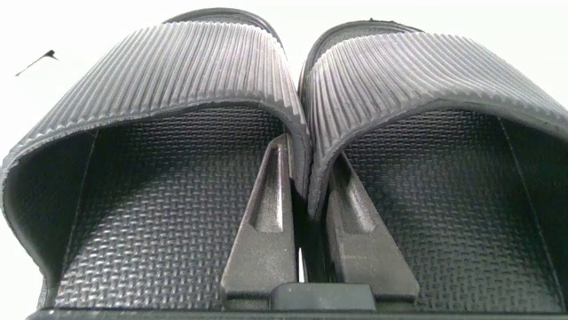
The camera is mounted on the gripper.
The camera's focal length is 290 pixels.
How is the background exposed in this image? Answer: Very bright, nearly washed out
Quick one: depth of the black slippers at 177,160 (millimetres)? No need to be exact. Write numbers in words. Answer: One hundred forty-nine millimetres
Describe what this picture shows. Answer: A pair of dark slide slippers with ribbed straps and textured insoles sits side by side on a white surface. The gripper's two dark fingers reach in from the bottom edge, between the slippers. A small dark mark or scrap is visible on the white surface off to one side.
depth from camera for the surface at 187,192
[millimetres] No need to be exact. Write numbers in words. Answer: One hundred forty-two millimetres
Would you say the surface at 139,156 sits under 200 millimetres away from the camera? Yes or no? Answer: Yes
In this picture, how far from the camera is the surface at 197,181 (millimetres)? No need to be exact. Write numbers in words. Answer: One hundred forty-three millimetres
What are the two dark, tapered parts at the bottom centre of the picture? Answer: The gripper's fingers
